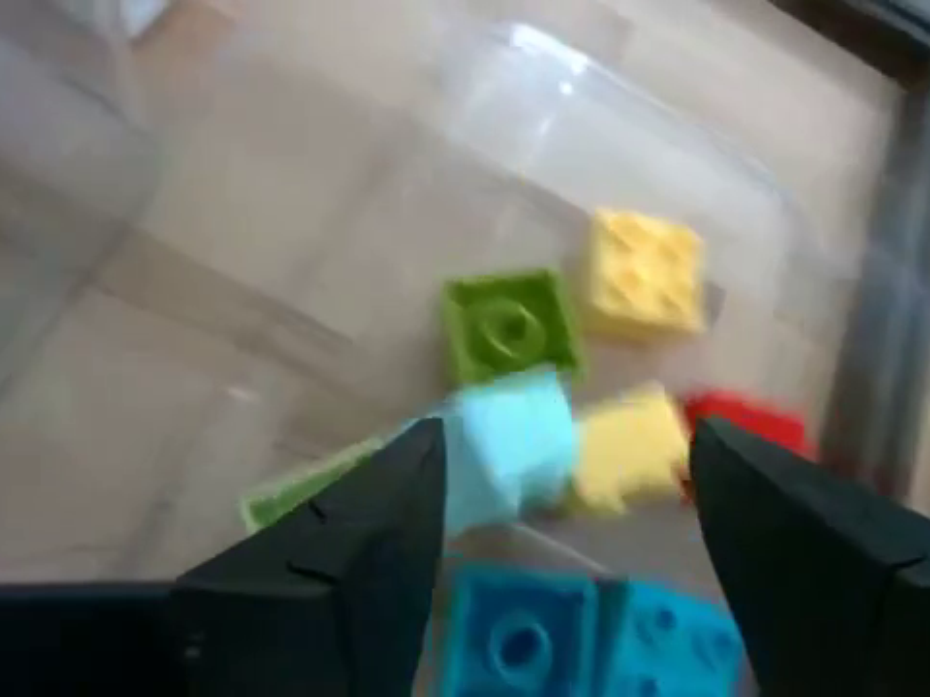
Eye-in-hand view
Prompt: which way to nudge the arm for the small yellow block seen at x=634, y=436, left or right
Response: Right

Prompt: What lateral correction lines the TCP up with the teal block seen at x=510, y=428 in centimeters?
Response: Left 1.3 centimetres

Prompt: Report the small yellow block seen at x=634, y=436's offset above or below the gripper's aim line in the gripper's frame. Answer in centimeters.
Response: Down 2.3 centimetres

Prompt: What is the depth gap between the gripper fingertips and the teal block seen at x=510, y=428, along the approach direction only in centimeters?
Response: 3.4 centimetres

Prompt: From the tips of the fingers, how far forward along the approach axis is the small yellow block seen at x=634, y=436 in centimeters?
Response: 4.9 centimetres

